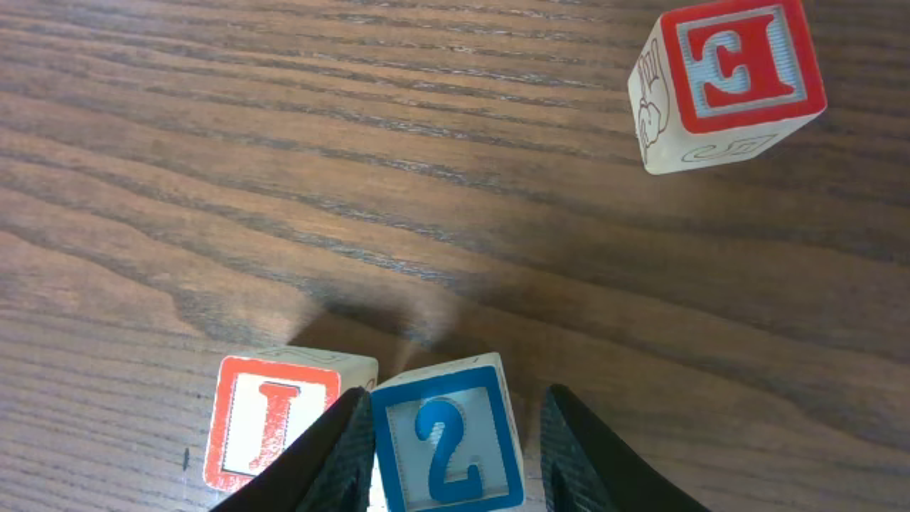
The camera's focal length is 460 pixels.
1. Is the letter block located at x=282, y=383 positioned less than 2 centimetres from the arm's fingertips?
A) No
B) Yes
A
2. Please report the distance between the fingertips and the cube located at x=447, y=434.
0.2 centimetres.
